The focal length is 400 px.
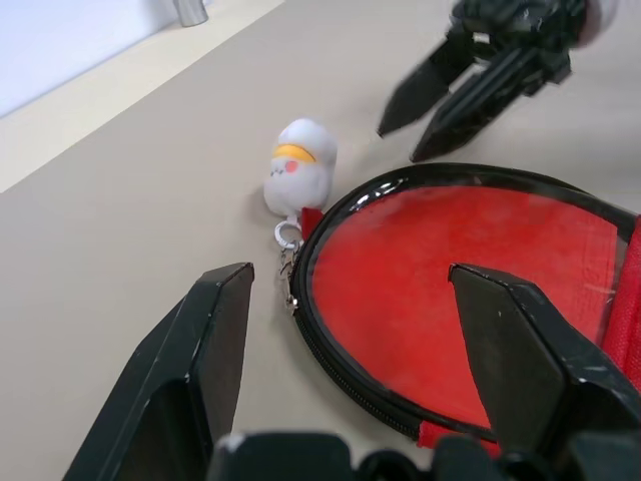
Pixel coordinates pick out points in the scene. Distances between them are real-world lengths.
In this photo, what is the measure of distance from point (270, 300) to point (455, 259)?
0.11 metres

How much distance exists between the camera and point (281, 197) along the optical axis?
0.27 metres

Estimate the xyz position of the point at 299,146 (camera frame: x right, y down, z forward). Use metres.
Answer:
(-0.015, -0.067, 0.267)

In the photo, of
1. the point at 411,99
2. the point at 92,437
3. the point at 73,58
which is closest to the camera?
the point at 92,437

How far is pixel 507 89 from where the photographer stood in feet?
0.66

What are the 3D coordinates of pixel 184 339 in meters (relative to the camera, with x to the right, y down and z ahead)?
(-0.023, 0.016, 0.066)

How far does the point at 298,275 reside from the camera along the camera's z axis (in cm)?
22.4

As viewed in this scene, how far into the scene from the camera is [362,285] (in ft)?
0.71

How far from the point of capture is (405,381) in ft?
0.57

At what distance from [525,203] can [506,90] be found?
0.07m

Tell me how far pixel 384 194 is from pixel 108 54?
0.65 metres

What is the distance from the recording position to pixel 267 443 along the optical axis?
0.05 meters

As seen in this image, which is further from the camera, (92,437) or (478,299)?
(478,299)

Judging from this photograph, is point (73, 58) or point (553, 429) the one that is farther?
point (73, 58)

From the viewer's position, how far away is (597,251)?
199 mm

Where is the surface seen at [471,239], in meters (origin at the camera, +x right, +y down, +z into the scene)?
(0.085, -0.003, 0.224)

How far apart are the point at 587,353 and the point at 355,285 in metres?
0.15

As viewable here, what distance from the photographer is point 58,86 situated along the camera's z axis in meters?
0.61

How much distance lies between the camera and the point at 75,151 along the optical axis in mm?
437

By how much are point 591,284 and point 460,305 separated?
12.7 cm

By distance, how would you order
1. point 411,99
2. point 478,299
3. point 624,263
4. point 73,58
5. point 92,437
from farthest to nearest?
1. point 73,58
2. point 411,99
3. point 624,263
4. point 478,299
5. point 92,437

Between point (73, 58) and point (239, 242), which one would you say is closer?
point (239, 242)
